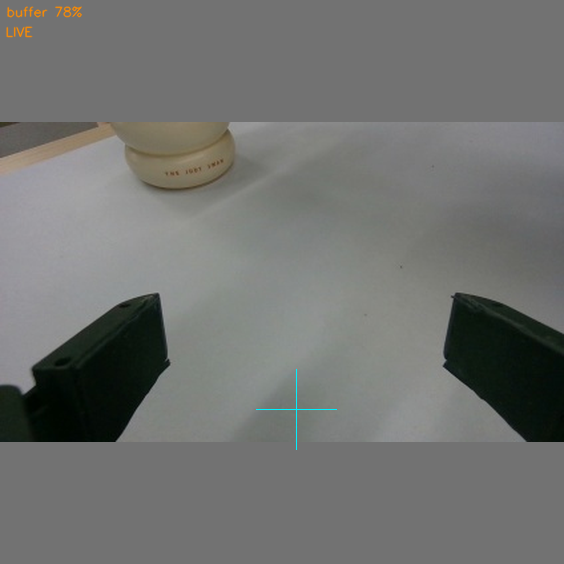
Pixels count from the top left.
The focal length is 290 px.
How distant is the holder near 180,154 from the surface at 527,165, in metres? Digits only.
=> 0.359
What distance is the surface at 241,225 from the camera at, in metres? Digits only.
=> 0.239
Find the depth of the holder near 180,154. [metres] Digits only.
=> 0.240
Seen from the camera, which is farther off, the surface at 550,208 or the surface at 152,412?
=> surface at 550,208
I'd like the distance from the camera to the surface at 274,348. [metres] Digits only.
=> 0.170
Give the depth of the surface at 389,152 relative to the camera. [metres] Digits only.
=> 0.325
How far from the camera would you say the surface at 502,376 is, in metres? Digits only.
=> 0.074
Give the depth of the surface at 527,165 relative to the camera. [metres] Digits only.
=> 0.311
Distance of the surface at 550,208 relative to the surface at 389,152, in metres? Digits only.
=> 0.160
